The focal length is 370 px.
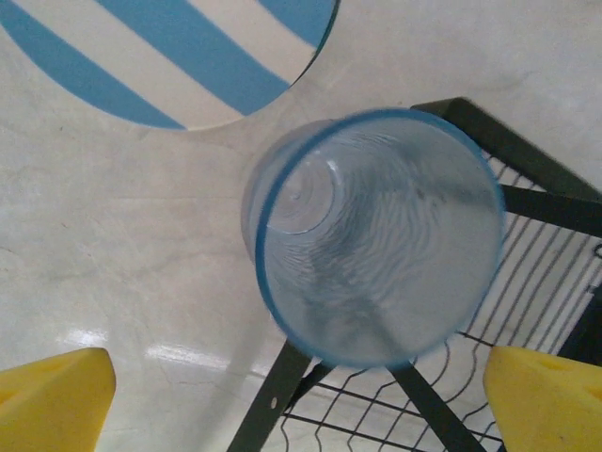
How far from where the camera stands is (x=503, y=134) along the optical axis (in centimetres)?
25.9

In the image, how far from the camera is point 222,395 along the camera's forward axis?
0.33m

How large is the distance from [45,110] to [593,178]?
18.87 inches

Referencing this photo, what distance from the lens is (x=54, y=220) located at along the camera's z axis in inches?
10.40

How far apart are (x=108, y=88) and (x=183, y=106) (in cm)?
4.4

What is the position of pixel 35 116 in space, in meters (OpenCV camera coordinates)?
(-0.176, -0.075, 0.247)

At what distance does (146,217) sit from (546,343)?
42.7 centimetres

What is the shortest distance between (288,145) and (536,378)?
23.6 cm

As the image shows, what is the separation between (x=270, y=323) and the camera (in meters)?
0.32

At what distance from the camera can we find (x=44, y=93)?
0.803 ft

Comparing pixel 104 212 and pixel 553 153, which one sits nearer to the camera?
pixel 104 212

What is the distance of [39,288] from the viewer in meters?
0.27

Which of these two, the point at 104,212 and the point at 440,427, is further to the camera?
the point at 104,212

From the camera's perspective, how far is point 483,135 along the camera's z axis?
0.26 m

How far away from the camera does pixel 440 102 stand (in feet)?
0.81

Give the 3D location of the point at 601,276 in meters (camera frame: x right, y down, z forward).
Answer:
(0.330, 0.053, 0.394)

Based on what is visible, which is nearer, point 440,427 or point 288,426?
point 440,427

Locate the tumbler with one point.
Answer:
(376, 235)

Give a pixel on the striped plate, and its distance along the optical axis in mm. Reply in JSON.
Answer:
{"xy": [179, 56], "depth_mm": 228}
